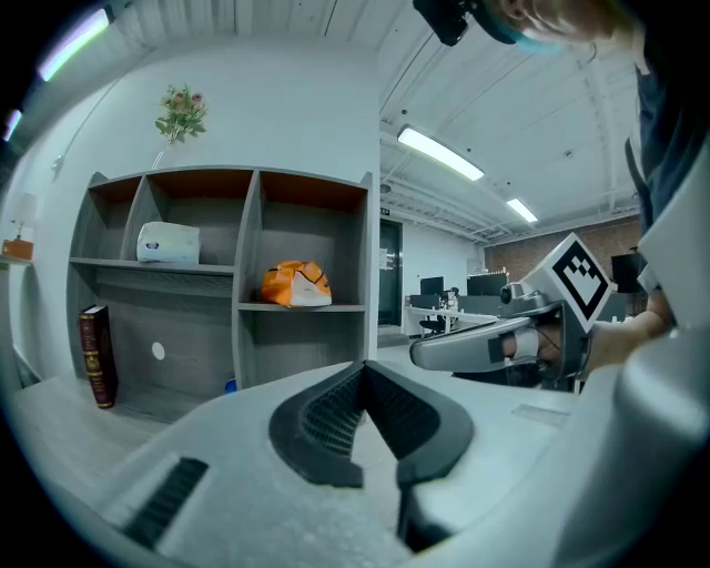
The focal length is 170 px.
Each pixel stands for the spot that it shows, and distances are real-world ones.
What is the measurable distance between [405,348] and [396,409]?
128.23 inches

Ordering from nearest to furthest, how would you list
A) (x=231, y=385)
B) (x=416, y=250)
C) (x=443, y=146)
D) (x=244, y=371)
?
(x=244, y=371)
(x=231, y=385)
(x=443, y=146)
(x=416, y=250)

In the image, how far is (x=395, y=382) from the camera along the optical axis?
0.08 meters

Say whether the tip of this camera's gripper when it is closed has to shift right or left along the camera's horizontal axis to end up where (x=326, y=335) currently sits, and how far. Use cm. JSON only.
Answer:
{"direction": "left", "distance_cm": 9.2}

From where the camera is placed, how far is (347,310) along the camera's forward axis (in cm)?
33.1

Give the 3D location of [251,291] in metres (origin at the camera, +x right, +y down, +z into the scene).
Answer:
(-0.239, 0.019, 0.341)

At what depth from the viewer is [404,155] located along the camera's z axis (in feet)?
6.27

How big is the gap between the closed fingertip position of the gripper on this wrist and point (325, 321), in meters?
0.35

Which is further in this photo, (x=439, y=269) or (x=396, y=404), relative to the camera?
(x=439, y=269)

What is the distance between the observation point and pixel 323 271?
45.0 centimetres

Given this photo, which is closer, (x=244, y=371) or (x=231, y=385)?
(x=244, y=371)

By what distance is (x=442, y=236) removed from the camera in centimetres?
419.6

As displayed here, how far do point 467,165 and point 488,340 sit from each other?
2.29 meters

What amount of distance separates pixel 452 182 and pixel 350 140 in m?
2.77

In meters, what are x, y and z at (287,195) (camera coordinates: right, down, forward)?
(-0.179, -0.225, 0.386)

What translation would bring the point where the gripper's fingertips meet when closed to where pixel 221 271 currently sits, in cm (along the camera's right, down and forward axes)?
(-25.5, -7.4, 14.5)

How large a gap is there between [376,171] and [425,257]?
3.79 m

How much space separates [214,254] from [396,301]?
140.38 inches

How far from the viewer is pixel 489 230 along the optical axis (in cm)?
400.1

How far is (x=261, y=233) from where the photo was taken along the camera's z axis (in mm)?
384

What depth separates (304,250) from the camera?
435 millimetres

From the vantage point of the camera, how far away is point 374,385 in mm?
97

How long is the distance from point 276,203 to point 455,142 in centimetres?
247.5

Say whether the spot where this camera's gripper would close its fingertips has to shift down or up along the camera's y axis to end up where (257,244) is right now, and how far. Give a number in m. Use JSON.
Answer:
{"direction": "up", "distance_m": 0.146}

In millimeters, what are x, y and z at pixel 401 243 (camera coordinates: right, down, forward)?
(1010, -908, 3732)

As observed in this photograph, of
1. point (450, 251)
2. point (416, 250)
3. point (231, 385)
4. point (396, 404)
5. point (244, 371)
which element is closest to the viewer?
point (396, 404)

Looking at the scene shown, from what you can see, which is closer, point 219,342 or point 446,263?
point 219,342
